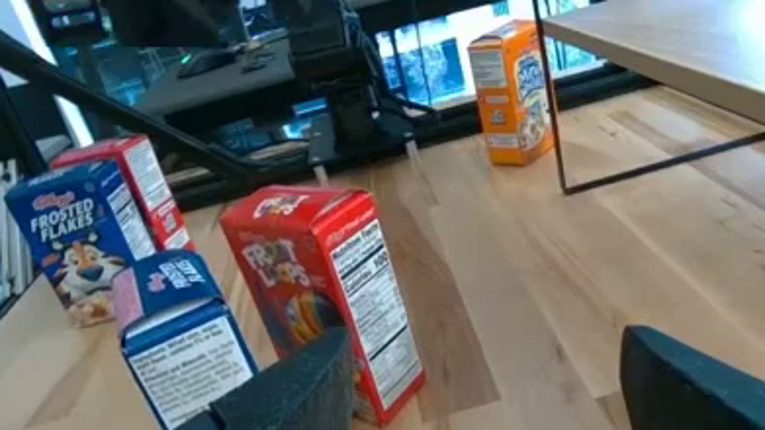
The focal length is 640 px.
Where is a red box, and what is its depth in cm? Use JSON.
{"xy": [302, 233], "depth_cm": 29.0}
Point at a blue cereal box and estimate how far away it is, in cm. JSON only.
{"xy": [184, 352], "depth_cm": 23.6}
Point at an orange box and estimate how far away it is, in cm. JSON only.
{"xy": [507, 67], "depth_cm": 58.1}
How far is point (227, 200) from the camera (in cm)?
74.5
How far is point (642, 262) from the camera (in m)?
0.42
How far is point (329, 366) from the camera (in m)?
0.09
